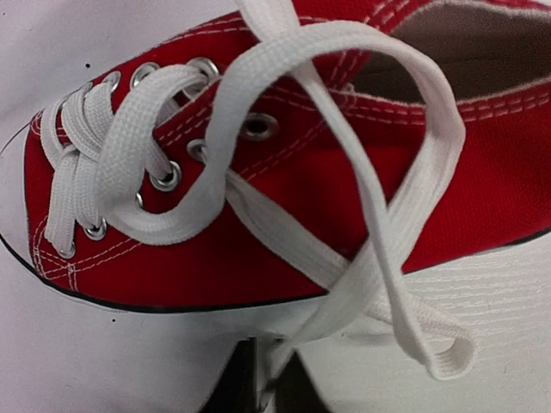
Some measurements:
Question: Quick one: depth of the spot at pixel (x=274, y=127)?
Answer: About 61 mm from the camera.

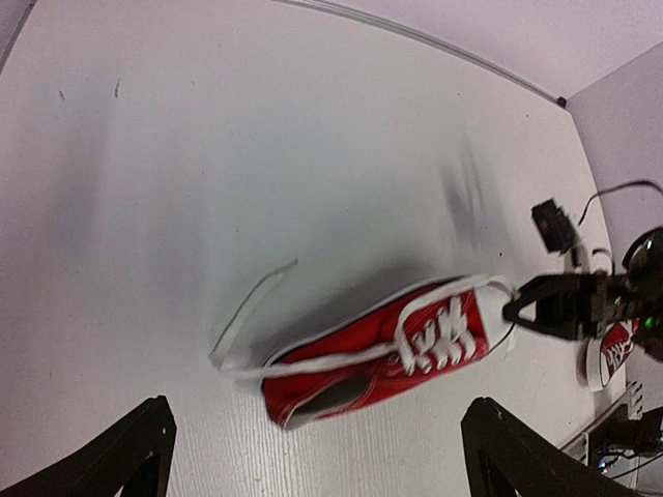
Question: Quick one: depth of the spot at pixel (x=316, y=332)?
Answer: About 321 mm from the camera.

